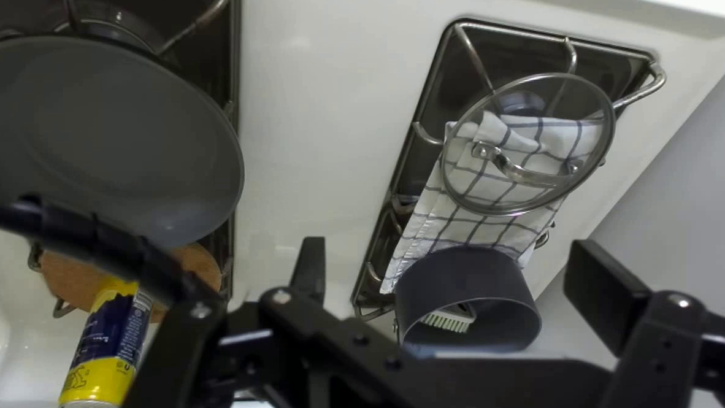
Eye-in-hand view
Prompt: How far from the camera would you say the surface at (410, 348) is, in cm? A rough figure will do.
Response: 59 cm.

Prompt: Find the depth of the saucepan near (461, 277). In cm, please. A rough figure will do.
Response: 51 cm.

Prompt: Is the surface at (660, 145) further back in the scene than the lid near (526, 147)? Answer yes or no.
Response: Yes.

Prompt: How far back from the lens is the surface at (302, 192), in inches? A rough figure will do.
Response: 20 in.

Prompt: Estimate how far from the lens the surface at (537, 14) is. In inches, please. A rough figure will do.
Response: 15 in.

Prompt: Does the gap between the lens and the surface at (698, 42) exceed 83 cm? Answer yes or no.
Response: No.

